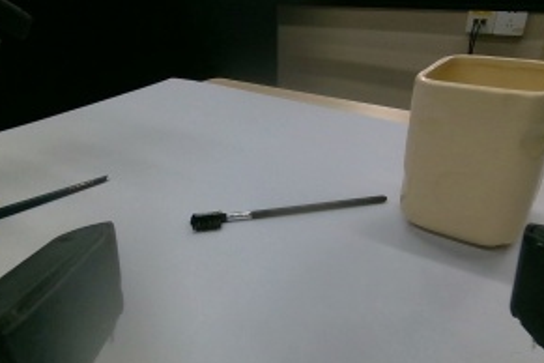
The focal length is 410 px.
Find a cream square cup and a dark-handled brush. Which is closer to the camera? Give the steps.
Cream square cup: at (483, 148), depth ≈ 24.1 cm
Dark-handled brush: at (2, 210), depth ≈ 35.5 cm
Compare the depths: 24.1 < 35.5
Answer: cream square cup
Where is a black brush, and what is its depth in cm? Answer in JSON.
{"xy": [294, 210], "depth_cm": 33.2}
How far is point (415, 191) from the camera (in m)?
0.287
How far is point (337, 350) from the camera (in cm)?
21.8
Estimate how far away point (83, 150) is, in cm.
47.1
